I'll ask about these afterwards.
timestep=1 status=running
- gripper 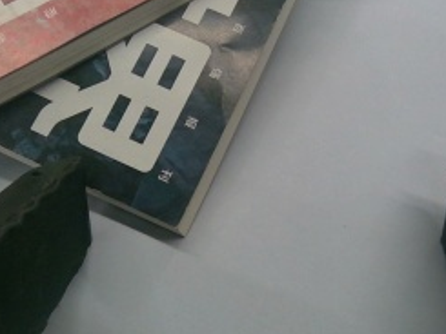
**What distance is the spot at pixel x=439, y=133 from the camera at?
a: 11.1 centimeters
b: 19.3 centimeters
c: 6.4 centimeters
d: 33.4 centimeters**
a: 11.1 centimeters

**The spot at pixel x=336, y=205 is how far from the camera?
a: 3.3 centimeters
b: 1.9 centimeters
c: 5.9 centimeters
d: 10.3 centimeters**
d: 10.3 centimeters

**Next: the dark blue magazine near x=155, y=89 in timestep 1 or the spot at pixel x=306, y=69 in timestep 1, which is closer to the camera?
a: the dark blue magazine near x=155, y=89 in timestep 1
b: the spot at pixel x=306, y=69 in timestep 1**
a: the dark blue magazine near x=155, y=89 in timestep 1

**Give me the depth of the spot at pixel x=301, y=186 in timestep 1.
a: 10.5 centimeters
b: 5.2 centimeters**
a: 10.5 centimeters

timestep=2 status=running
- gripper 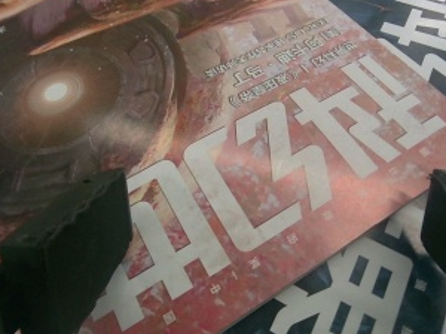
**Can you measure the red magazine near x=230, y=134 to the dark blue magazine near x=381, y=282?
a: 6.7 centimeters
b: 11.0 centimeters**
a: 6.7 centimeters

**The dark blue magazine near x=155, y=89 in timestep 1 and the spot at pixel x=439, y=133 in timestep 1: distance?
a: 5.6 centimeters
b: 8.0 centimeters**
b: 8.0 centimeters

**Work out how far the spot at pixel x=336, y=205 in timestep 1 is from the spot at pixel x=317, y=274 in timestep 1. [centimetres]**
1.9 centimeters.

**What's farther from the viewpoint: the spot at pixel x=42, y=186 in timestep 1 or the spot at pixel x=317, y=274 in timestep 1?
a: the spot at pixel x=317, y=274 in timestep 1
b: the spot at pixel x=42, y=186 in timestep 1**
a: the spot at pixel x=317, y=274 in timestep 1

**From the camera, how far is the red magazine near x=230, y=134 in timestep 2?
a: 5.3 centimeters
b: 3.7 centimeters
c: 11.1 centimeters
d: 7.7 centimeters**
c: 11.1 centimeters

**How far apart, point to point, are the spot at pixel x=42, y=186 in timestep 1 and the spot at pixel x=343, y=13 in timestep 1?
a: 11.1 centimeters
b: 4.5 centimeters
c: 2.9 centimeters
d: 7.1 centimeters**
a: 11.1 centimeters

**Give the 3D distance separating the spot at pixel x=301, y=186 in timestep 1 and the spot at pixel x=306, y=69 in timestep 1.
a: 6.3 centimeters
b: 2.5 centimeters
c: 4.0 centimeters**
c: 4.0 centimeters

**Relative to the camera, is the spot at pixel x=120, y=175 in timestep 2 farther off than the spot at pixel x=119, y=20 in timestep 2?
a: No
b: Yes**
a: No

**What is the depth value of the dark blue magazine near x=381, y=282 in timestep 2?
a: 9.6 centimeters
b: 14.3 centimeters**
a: 9.6 centimeters

